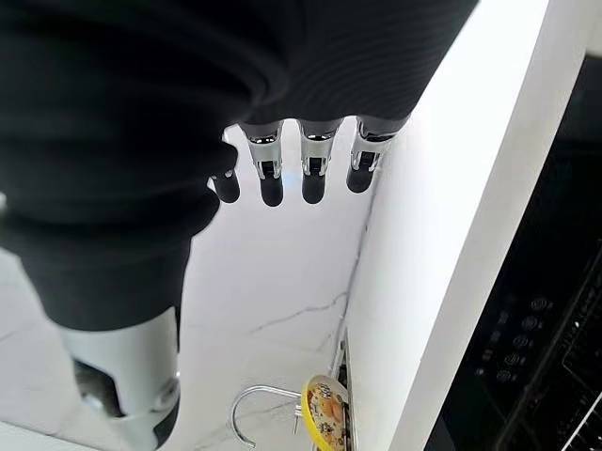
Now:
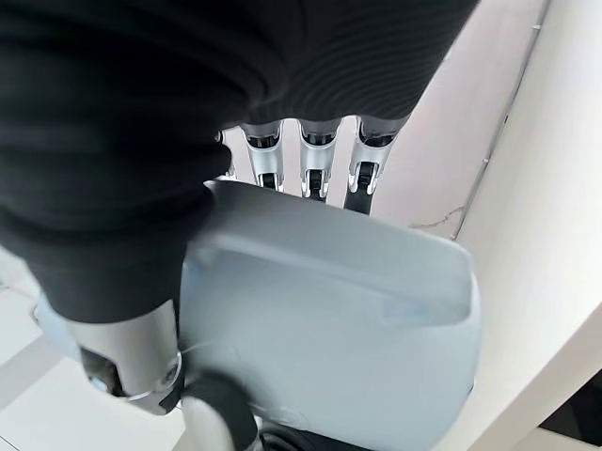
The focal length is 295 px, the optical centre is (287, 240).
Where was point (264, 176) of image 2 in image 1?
on the gripper
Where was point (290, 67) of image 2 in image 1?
on the gripper
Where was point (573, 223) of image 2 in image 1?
[400, 312]
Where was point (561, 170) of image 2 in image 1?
[393, 269]
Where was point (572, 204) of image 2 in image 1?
[399, 297]
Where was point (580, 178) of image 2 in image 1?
[402, 277]
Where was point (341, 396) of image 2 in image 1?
out of view
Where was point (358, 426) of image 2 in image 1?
out of view
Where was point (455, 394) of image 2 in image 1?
out of view
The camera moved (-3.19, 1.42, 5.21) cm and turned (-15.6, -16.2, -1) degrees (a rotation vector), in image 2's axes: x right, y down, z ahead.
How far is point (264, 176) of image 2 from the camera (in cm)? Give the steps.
Same point in image 1: it moves with the camera, so can't triangulate
Depth by eye ≈ 16.5 cm
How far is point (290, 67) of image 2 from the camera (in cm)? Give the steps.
Same point in image 1: it moves with the camera, so can't triangulate
Depth by eye ≈ 6.2 cm
